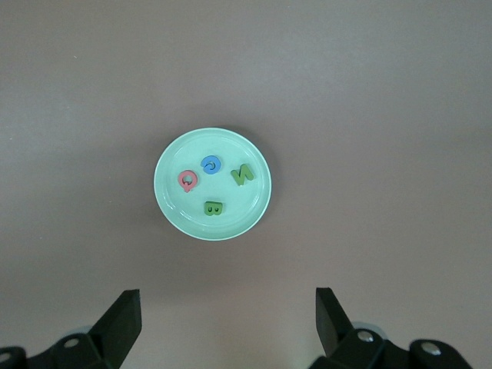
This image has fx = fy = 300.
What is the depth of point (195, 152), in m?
0.507
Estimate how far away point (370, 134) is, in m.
0.502
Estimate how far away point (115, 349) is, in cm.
12.1
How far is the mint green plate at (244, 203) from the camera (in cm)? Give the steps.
Physical size: about 19.7 cm
Edge pixels: (154, 184), (270, 184)
Apparent size = 270 - 154 = 116 px
Depth = focal length * physical size / apparent size = 300 * 19.7 / 116 = 50.9 cm
